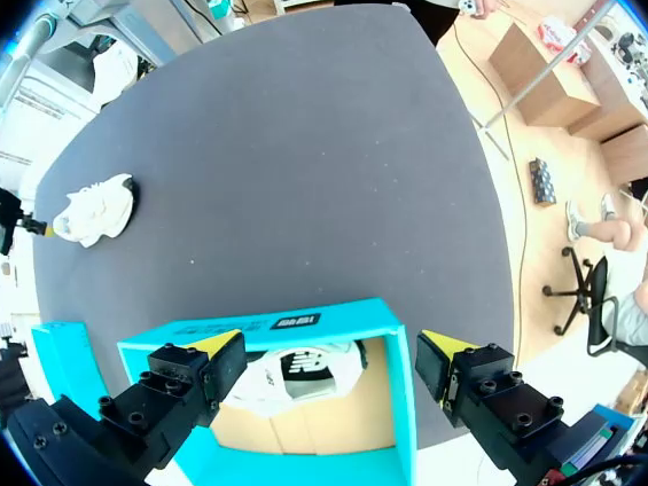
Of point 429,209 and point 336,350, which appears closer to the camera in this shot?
point 336,350

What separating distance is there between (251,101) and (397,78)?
0.872 ft

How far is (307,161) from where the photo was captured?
0.355 metres

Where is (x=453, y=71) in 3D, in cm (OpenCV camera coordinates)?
(79.6, -107.2, 106.9)

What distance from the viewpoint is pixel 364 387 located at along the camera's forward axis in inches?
12.83

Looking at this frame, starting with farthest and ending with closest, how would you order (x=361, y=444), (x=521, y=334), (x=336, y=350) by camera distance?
1. (x=521, y=334)
2. (x=361, y=444)
3. (x=336, y=350)

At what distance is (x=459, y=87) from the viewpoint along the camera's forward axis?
1062mm

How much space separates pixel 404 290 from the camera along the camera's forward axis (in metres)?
0.333

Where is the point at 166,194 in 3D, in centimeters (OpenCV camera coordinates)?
(-29.3, -9.0, 37.8)

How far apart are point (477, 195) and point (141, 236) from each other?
2.007 ft

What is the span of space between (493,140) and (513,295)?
1.180 meters

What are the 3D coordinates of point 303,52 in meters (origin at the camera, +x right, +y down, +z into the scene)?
(-0.044, -0.376, 0.369)

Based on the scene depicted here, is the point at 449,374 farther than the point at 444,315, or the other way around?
the point at 444,315

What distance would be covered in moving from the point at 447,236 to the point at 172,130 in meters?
0.546

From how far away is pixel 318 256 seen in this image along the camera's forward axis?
1.137 ft

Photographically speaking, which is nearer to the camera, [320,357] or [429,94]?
[320,357]

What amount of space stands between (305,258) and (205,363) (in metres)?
0.280

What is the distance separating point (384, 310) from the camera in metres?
0.265

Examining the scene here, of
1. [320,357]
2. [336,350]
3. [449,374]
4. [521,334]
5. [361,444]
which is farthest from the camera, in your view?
[521,334]

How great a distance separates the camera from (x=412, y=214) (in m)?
0.337

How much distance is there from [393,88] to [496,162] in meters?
1.096

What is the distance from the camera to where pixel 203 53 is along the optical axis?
39.5cm

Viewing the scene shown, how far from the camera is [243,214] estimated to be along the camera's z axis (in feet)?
1.181
